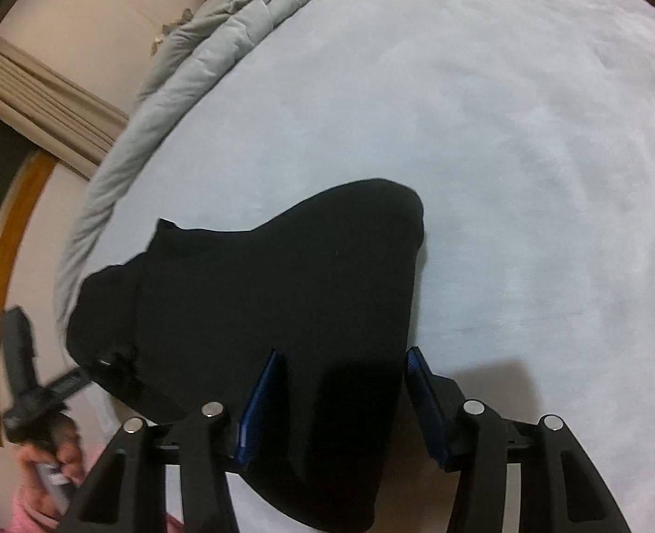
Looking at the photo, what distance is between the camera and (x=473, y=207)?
0.502 ft

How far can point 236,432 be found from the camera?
0.225 ft

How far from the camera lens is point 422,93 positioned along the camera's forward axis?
215 millimetres

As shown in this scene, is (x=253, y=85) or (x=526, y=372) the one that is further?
(x=253, y=85)

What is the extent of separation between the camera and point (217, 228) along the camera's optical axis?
28.7 cm

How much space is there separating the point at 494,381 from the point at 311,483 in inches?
3.91

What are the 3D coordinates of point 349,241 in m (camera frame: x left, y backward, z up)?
(-0.012, -0.152, 0.013)

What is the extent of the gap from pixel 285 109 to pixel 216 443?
0.36 m

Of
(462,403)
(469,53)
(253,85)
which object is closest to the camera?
(462,403)

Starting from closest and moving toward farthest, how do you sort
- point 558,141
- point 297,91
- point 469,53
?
1. point 558,141
2. point 469,53
3. point 297,91

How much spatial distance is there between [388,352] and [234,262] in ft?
0.42

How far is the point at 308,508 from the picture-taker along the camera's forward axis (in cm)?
9.8

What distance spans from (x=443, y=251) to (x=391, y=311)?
2.01 inches

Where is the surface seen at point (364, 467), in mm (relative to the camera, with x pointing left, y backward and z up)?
(-15, -103, -89)

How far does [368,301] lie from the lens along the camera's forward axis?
136 mm

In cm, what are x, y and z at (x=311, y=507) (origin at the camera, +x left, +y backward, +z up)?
(0.9, -9.7, -11.1)

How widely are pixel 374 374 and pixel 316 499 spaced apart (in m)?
0.07

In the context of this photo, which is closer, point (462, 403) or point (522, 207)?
point (462, 403)

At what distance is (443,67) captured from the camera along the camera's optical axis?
8.51 inches

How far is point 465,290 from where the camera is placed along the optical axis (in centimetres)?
13.8

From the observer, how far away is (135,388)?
0.21 meters

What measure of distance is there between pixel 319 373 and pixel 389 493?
0.259ft

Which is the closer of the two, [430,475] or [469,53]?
[430,475]
